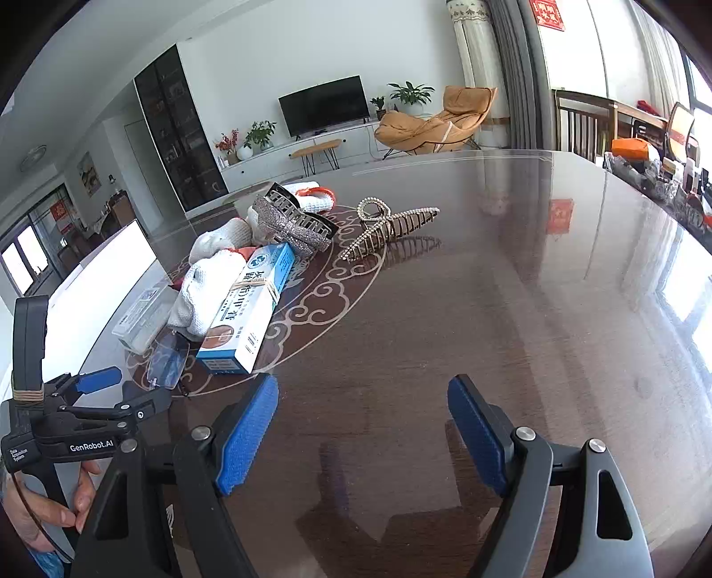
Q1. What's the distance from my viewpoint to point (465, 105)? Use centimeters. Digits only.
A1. 152.3

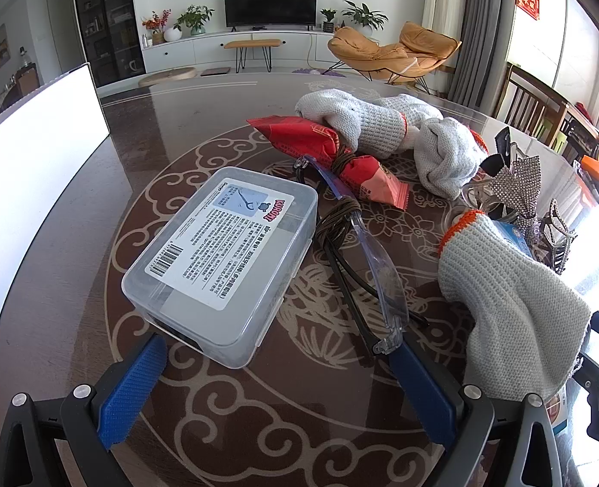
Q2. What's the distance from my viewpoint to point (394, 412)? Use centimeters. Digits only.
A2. 9.5

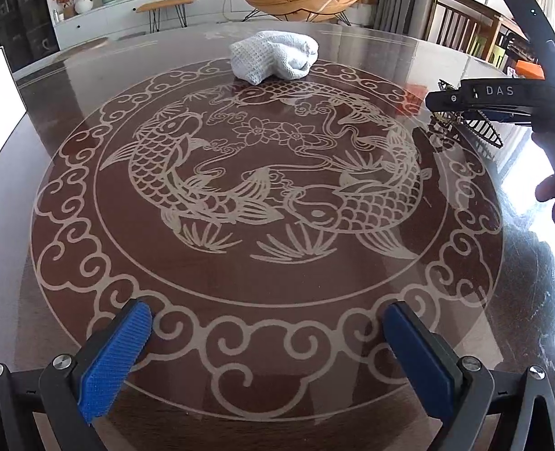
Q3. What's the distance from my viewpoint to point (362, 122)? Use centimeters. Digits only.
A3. 20.5

